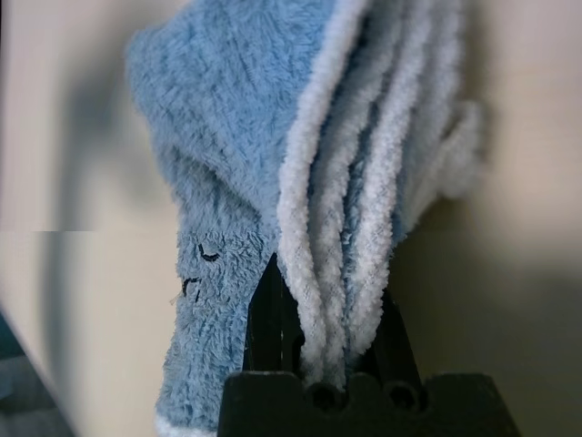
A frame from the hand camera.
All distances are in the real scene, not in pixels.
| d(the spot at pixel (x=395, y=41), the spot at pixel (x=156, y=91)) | 3.3in |
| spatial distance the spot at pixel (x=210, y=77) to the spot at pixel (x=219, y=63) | 0.2in |
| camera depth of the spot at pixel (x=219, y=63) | 4.6in |
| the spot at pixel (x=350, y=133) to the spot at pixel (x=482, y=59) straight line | 1.5in |
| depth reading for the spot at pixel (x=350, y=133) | 3.3in |
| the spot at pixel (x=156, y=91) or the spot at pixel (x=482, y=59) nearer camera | The spot at pixel (x=482, y=59) |
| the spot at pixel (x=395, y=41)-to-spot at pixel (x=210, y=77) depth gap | 1.3in |
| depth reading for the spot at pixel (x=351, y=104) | 3.4in |
